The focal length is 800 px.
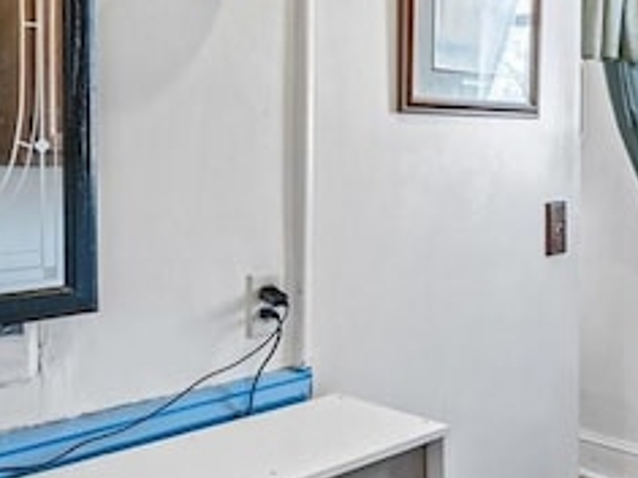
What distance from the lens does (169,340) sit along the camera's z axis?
4.69ft

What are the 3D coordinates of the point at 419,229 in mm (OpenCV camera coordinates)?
(229, -26, 1775)

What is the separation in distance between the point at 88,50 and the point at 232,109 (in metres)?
0.29

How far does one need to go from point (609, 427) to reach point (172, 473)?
2.51 metres

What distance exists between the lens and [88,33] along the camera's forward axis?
124cm

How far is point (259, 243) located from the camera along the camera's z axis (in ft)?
4.99

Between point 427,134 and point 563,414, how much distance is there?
0.94 meters

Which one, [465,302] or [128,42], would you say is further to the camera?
[465,302]

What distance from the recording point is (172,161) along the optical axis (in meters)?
1.39

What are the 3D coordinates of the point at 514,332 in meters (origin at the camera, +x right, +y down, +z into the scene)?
(0.50, 0.23, 2.04)

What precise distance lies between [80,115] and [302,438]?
0.62m

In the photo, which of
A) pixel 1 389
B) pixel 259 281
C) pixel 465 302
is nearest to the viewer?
pixel 1 389

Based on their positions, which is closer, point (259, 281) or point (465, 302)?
point (259, 281)

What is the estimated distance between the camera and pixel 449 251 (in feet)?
6.06

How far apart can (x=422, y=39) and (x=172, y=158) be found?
62 cm

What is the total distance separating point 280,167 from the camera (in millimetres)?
1528

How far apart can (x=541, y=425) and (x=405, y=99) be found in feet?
3.27

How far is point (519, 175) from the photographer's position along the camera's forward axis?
200 centimetres

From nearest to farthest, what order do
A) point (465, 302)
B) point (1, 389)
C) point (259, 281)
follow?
point (1, 389) < point (259, 281) < point (465, 302)

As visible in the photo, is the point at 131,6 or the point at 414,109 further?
the point at 414,109

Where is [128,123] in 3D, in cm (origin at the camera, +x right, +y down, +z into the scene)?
(-30, -19, 133)

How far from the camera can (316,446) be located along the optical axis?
4.39 feet

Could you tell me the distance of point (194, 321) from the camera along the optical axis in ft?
4.77
